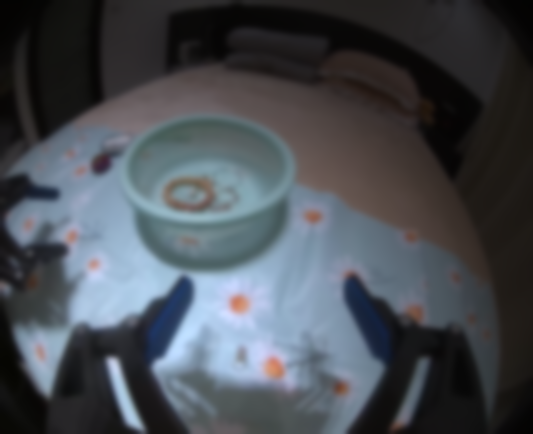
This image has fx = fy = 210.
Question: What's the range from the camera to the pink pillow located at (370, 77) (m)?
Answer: approx. 0.865 meters

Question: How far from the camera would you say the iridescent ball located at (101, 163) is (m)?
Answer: approx. 0.275 meters

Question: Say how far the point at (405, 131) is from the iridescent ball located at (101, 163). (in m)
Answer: approx. 1.193 meters

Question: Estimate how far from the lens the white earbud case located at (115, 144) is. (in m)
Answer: approx. 0.301 meters

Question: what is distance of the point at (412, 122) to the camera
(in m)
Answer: approx. 0.887 meters

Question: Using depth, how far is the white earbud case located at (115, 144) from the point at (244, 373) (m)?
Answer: approx. 0.428 meters

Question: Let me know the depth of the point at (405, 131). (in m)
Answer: approx. 0.798 meters

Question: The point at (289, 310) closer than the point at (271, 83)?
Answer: yes

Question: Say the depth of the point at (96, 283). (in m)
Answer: approx. 0.167 meters

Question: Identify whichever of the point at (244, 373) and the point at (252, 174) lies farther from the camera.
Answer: the point at (252, 174)

